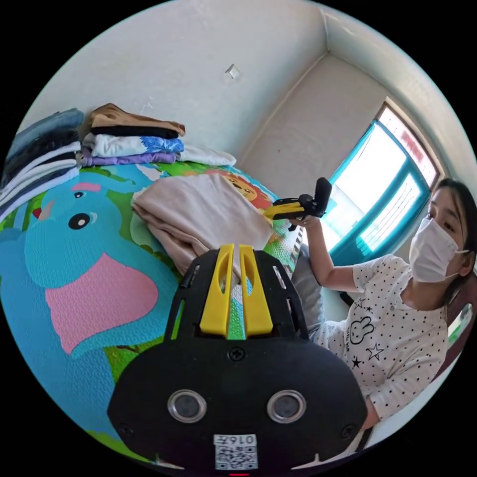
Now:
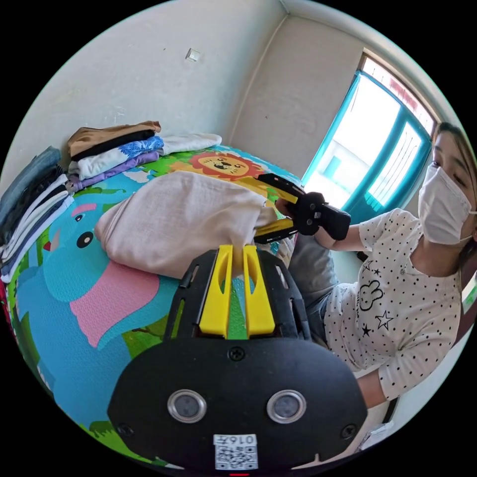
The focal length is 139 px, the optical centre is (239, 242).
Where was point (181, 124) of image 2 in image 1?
[200, 136]
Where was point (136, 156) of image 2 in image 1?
[154, 153]
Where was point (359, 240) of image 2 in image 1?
[352, 280]
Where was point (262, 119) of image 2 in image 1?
[274, 151]
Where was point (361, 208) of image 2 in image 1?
[350, 251]
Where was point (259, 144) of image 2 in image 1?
[266, 174]
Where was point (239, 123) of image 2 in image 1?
[251, 150]
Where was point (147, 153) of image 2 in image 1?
[165, 153]
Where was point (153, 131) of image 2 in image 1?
[177, 133]
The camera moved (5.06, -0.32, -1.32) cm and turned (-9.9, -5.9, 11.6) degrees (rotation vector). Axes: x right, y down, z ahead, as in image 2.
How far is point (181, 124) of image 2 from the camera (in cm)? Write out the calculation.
In image 1: (200, 136)
Lens distortion: too large to triangulate
Depth by eye ≈ 79.4 cm
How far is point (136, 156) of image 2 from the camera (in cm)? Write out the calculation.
In image 1: (154, 153)
Lens distortion: too large to triangulate
Depth by eye ≈ 38.4 cm
